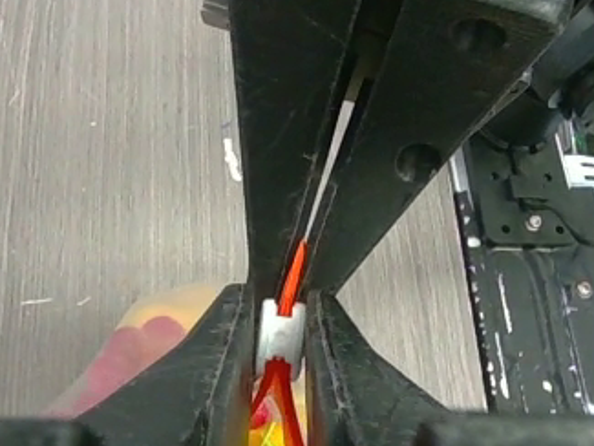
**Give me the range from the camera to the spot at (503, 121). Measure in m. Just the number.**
0.487

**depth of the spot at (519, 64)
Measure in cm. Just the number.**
10.9

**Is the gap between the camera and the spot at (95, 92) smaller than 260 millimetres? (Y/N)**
N

